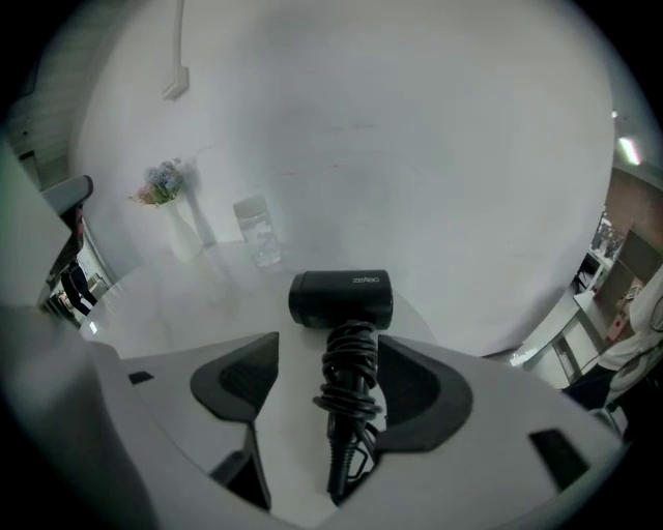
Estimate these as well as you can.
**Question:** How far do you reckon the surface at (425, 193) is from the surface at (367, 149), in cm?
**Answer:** 18.0cm

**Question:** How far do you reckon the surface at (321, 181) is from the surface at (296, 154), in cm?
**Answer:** 9.1cm

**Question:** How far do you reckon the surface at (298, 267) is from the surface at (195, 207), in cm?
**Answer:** 48.0cm

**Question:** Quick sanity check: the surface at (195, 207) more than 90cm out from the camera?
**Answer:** No

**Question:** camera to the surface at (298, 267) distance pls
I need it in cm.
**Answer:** 33.9cm

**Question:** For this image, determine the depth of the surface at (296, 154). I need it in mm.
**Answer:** 333mm

